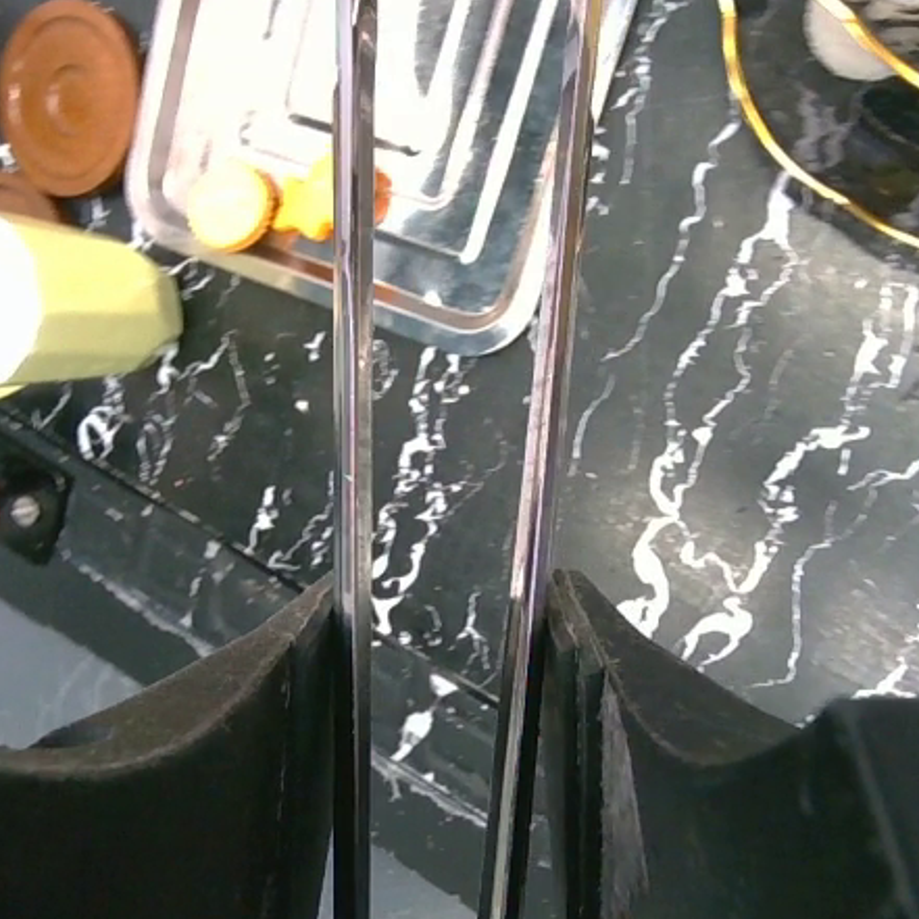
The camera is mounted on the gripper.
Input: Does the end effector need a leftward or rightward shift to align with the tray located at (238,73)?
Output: Left.
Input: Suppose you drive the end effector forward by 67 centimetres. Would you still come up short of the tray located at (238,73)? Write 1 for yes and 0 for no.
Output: 0
